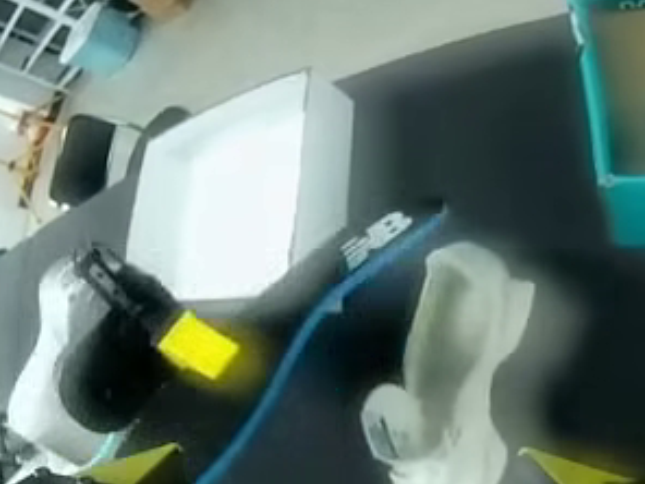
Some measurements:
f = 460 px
closer to viewer the shoe seen at (447,356) vs the point at (430,105) = shoe seen at (447,356)
depth to the point at (347,44) (centimetres) = 179.6
distance the point at (42,247) to the shoe seen at (447,356) (centimetres) = 147.7
